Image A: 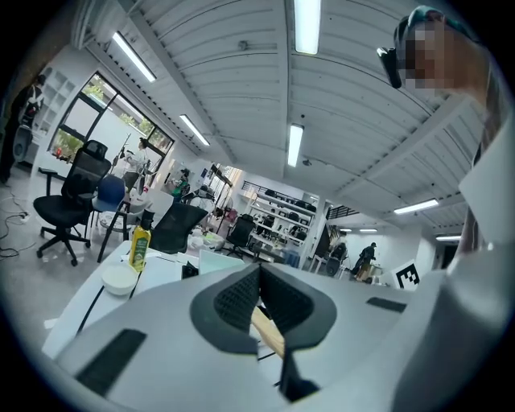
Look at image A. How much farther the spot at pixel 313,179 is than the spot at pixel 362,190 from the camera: 2.8 feet.
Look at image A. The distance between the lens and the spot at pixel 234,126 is 8.3 feet.
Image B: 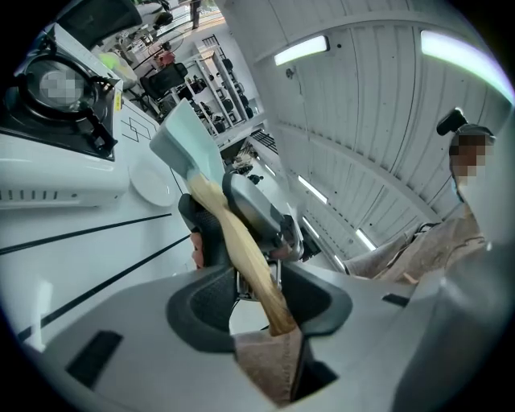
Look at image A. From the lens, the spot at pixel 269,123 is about 6.9 feet away.
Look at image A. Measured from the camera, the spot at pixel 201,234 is 8.0 feet away.
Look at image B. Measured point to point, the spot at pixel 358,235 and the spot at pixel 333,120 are 9.4 feet apart.
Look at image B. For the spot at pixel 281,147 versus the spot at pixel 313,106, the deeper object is the spot at pixel 281,147.
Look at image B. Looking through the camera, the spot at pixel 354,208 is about 7.9 feet away.
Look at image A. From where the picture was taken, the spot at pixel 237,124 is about 8.1 feet away.
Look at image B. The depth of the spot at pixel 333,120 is 5.4 feet.
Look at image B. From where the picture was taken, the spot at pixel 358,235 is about 8.6 feet away.
